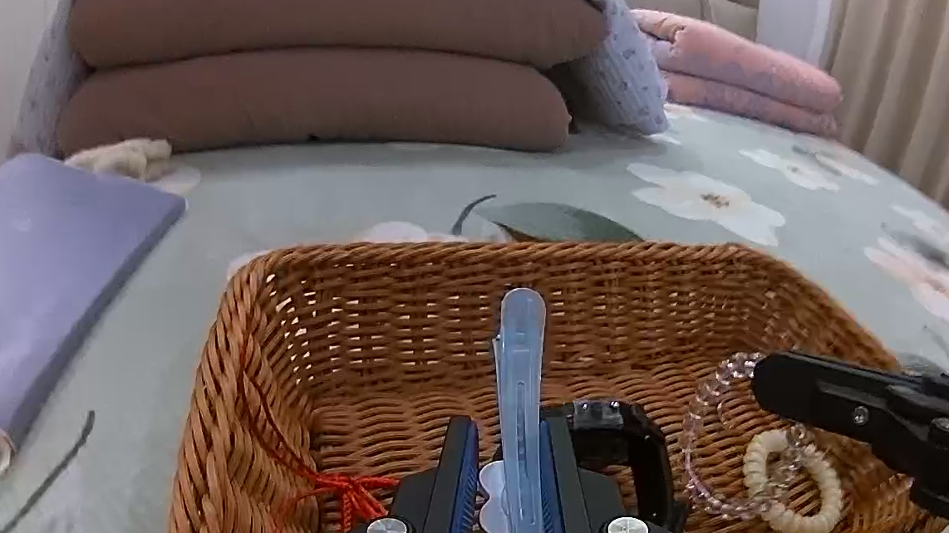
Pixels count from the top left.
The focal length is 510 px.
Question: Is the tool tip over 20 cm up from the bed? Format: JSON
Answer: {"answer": false}

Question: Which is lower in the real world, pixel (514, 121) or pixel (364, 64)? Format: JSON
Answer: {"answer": "pixel (514, 121)"}

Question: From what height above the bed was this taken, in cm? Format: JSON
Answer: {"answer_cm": 17.2}

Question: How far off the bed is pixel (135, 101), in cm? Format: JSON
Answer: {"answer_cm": 6.8}

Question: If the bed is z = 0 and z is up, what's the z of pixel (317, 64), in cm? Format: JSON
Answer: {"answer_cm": 9.1}

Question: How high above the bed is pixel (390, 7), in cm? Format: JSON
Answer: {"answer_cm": 15.4}

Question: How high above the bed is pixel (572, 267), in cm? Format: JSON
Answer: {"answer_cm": 5.9}

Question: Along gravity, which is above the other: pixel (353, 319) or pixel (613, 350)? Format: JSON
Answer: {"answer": "pixel (353, 319)"}

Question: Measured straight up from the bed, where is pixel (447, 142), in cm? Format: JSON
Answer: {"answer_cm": 0.0}

